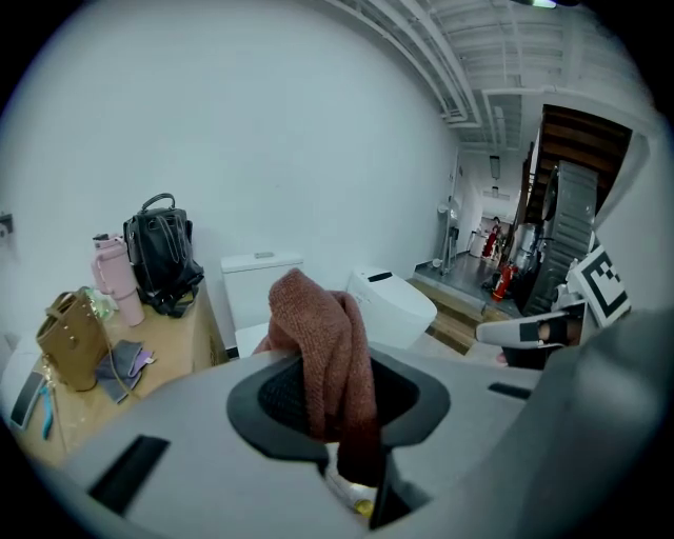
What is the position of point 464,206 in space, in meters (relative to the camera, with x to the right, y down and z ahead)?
(2.955, -1.383, 2.936)

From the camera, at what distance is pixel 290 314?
0.079 metres

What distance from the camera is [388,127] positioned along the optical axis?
1026 millimetres

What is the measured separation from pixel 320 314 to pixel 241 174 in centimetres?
81.8

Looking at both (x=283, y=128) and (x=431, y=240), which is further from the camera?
(x=431, y=240)

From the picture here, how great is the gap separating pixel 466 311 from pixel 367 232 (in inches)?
55.30

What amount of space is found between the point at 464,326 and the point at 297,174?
195.5 cm

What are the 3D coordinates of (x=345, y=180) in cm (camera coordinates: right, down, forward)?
(6.4, -57.0, 96.9)

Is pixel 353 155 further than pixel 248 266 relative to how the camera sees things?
Yes

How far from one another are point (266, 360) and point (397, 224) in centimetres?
161.9

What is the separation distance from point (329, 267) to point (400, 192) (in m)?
1.008

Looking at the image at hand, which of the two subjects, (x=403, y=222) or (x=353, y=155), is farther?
(x=403, y=222)

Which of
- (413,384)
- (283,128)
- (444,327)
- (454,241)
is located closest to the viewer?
(413,384)

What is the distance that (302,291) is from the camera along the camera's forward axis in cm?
8.6

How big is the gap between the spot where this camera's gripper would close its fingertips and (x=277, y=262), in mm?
605

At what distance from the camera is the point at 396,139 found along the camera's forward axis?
112.2 cm

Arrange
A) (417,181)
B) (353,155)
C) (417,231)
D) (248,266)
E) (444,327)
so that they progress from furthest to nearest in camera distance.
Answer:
(417,231) > (417,181) > (444,327) > (353,155) > (248,266)

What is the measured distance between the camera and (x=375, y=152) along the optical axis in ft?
3.394

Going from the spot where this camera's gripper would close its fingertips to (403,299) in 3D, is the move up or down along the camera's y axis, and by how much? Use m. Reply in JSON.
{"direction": "down", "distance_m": 0.159}

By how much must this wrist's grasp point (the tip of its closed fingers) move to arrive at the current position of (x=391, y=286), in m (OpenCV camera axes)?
(0.385, 0.089, 0.985)

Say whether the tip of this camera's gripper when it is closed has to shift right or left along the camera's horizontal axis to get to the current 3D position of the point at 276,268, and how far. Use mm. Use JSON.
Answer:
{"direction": "left", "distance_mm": 265}

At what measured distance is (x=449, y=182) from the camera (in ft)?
6.851

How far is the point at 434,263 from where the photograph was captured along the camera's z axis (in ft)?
7.156

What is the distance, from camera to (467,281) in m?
1.980

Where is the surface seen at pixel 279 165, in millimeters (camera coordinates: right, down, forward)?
(-287, -514, 702)

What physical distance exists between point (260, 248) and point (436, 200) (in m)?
2.314

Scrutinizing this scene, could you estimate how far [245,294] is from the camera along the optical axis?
61.0cm
